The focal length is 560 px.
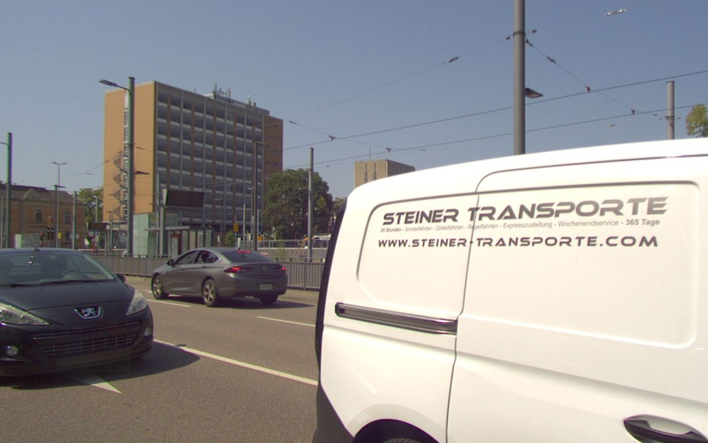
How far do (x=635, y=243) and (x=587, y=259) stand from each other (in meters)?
0.15

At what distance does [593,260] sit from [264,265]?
1146 cm

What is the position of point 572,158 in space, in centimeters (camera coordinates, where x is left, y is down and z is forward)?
(-77, -22, 192)

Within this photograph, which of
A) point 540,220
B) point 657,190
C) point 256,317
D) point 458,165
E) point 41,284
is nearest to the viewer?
point 657,190

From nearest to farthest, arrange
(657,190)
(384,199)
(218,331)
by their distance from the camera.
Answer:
(657,190) → (384,199) → (218,331)

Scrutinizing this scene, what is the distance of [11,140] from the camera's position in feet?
135

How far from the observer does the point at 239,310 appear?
510 inches

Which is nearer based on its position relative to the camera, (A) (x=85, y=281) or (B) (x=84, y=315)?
(B) (x=84, y=315)

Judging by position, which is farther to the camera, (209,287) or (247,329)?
(209,287)

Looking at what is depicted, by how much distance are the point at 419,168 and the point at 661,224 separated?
1225mm

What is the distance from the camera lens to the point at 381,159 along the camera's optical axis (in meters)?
2.64

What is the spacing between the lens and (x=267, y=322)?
1114cm

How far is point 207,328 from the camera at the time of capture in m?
10.2

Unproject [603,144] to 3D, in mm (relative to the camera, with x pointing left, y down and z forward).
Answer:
(-872, -260, 1910)

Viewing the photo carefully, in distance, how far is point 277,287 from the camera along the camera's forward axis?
12683mm

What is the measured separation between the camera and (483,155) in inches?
90.7

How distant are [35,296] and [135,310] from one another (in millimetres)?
1002

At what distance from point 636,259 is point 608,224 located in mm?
231

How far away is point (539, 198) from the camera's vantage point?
74.0 inches

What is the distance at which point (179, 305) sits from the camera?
48.5ft

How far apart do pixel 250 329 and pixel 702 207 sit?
9.19 meters

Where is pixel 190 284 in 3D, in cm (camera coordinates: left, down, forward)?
(404, 154, 1445)
